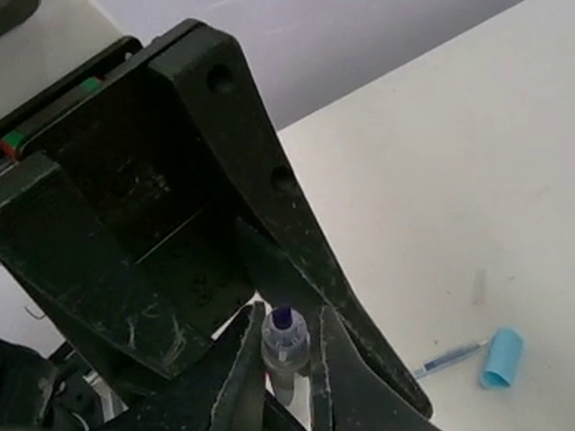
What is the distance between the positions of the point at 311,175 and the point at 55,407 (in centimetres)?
33.0

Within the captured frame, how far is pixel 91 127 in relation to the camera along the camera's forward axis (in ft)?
0.528

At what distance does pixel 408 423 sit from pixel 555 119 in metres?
0.585

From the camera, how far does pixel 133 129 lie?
0.168m

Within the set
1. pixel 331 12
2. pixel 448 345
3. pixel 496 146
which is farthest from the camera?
pixel 331 12

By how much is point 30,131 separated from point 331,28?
2.045 feet

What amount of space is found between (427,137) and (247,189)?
0.509 m

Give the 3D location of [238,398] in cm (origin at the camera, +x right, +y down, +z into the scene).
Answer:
(-0.7, 2.7, 9.3)

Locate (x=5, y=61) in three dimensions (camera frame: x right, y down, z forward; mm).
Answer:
(-67, -36, 159)

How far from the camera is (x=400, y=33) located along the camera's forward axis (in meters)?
0.769

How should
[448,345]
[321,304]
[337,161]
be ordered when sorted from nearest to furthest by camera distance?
[321,304]
[448,345]
[337,161]

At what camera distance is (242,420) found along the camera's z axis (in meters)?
0.096

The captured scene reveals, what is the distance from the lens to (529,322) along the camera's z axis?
1.582 feet

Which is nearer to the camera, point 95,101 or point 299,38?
point 95,101

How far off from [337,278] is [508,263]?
0.383 m

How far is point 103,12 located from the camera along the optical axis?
17.2 cm

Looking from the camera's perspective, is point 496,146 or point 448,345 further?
point 496,146

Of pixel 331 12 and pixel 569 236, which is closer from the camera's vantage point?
pixel 569 236

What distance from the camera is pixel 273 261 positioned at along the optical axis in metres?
0.176

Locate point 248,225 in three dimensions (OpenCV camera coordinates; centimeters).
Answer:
(-1.0, 0.3, 17.9)

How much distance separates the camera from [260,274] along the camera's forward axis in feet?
0.621

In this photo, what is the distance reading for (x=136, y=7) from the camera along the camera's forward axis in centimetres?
66.3

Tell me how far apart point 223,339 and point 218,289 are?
7.7cm
